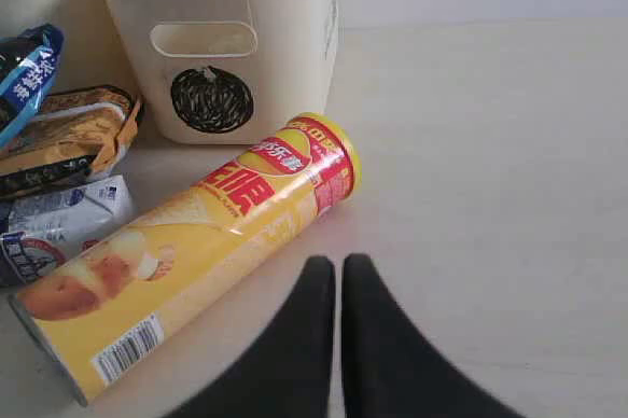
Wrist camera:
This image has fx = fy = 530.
Depth aside, aligning with the circle-marked bin at (223, 0) needs a move of 79 millimetres to the left and 40 millimetres up.
The camera sees the circle-marked bin at (223, 0) at a depth of 372 millimetres.
